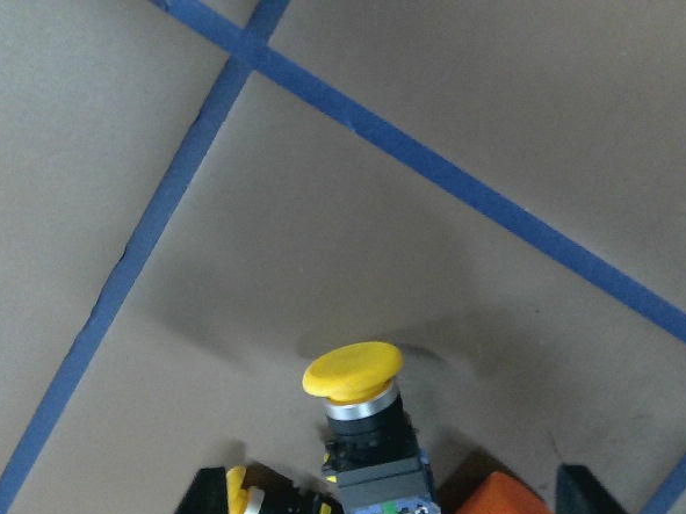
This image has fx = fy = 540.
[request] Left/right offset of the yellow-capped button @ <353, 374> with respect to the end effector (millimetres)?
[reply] Left by 12 millimetres
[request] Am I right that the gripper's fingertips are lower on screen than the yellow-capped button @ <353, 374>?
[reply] Yes
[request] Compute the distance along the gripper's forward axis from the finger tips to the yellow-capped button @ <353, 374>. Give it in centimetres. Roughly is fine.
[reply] Around 4 centimetres
